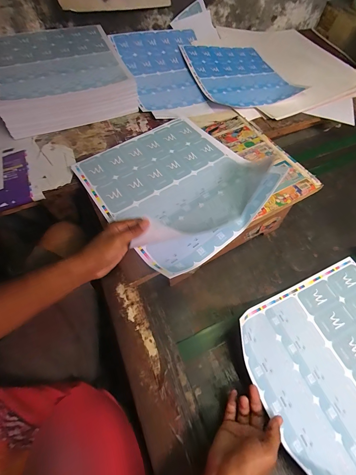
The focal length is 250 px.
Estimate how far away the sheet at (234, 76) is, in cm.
92.7
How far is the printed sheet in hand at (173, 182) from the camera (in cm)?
58.2
